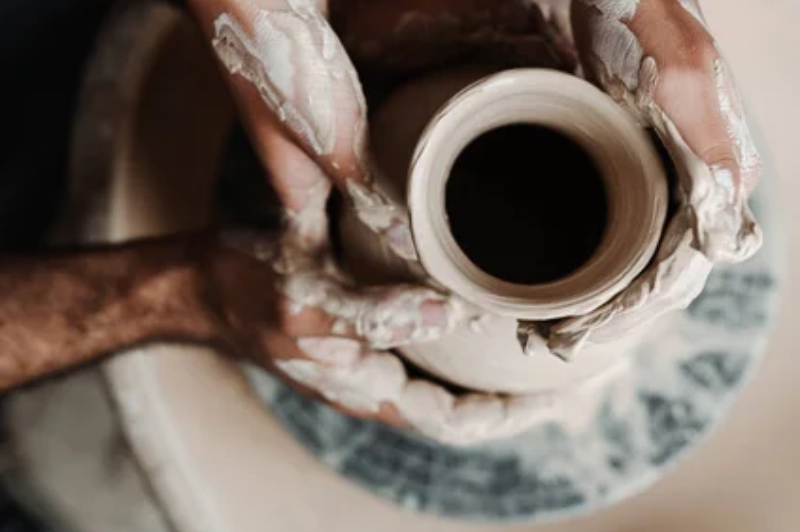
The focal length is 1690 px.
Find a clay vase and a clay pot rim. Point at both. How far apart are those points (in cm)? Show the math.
Clay vase: pixel (514, 214), depth ~ 74.6 cm
Clay pot rim: pixel (578, 127), depth ~ 70.8 cm
Difference across the image ~ 4.2 cm
Depth difference = 74.6 - 70.8 = 3.8 cm
Distance = sqrt(difference across the image**2 + depth difference**2) = sqrt(4.2**2 + 3.8**2) = 5.7 cm
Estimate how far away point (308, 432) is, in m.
0.96
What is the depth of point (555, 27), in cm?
85.7
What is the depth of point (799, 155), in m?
0.97
